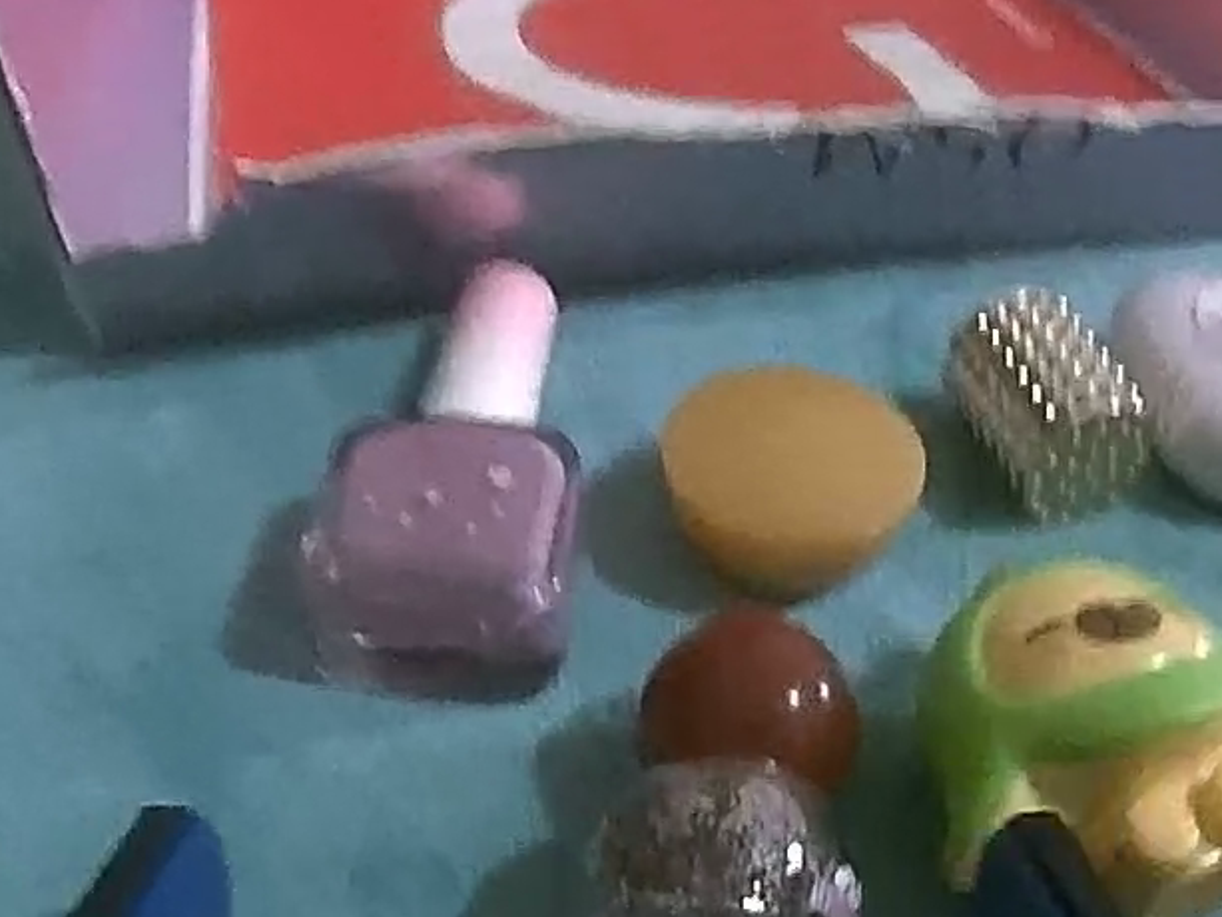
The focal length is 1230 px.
Should I tell a person facing the camera to turn to their left from the purple polish bottle at <443, 525> to find the green-hooded toy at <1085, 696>?
[1] yes
[2] no
1
If the arms must not cross, with one working from the image's left and the other from its right, which object goes to the right arm, the green-hooded toy or the purple polish bottle at <443, 525>?
[1] the purple polish bottle
[2] the green-hooded toy
2
